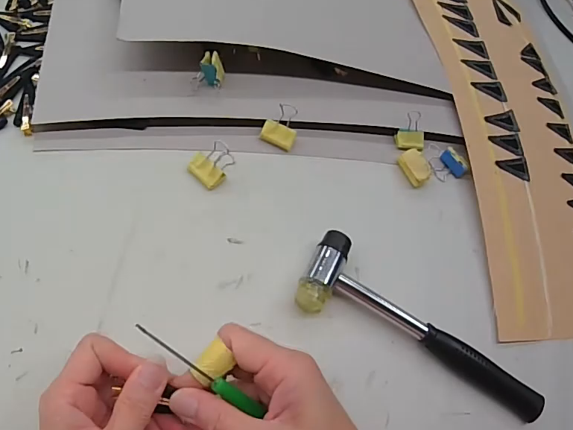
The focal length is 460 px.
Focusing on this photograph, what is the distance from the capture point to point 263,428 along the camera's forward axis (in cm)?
21.5

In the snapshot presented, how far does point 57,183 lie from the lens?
1.062ft

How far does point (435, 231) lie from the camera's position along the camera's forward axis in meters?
0.382

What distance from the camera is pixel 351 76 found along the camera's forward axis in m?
0.405

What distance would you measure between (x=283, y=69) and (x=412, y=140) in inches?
5.15

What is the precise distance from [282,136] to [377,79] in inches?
4.58

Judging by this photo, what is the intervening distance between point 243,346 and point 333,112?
0.222 meters

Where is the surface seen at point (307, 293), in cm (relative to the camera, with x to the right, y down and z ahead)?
(1.5, 5.2, 30.9)

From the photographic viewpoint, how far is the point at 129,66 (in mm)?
383

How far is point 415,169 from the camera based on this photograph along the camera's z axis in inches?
15.19

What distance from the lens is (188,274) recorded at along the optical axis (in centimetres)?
31.7

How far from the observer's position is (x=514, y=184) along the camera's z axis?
1.361ft

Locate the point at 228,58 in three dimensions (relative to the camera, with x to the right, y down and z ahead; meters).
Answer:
(-0.043, -0.136, 0.381)

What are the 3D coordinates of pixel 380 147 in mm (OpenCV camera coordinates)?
(86, -61, 405)

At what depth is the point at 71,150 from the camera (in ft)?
1.111

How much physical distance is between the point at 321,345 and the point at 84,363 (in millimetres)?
166

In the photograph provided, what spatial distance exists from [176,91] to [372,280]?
0.706 ft
